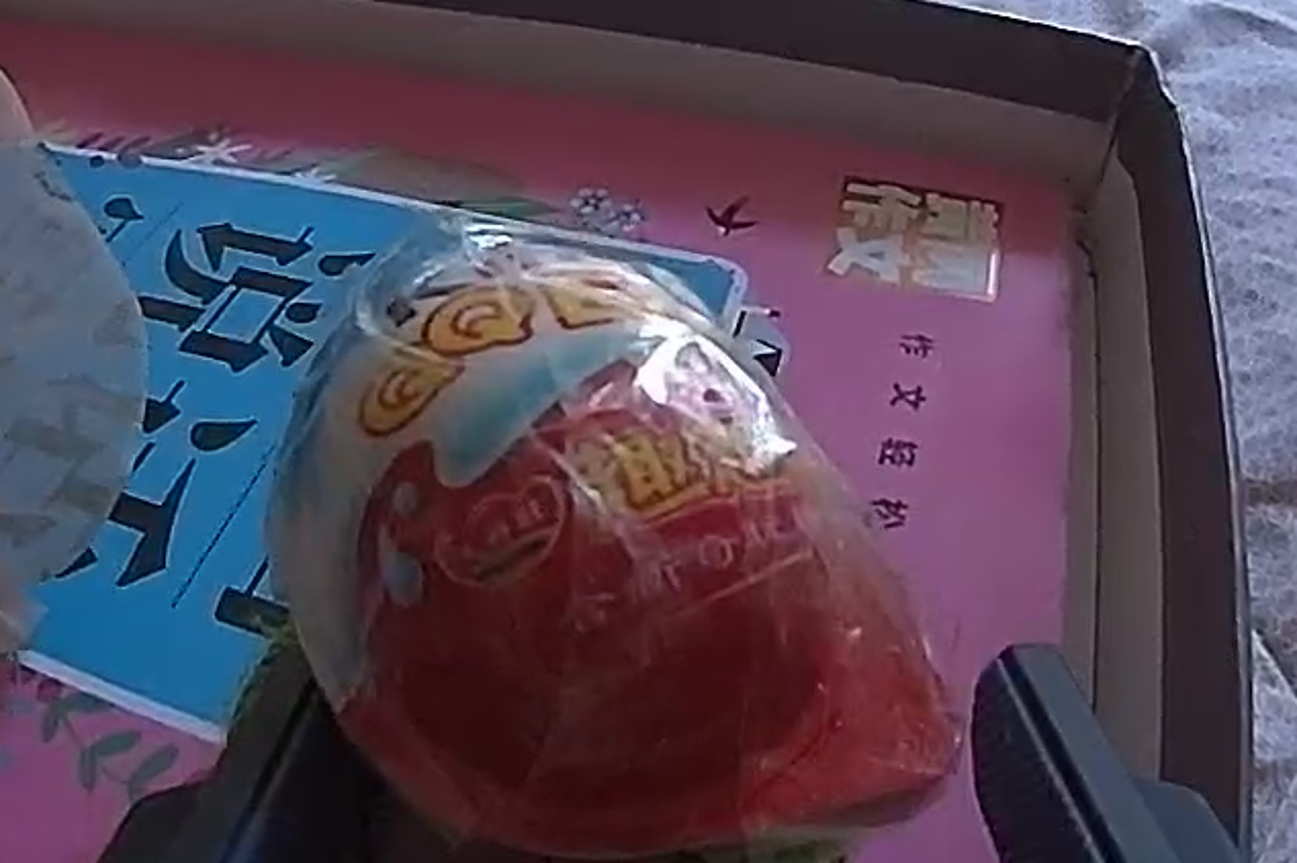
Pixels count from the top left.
### To pick up the plastic bag @ (577,573), how wide is it across? (Unit: inches)
about 1.8 in

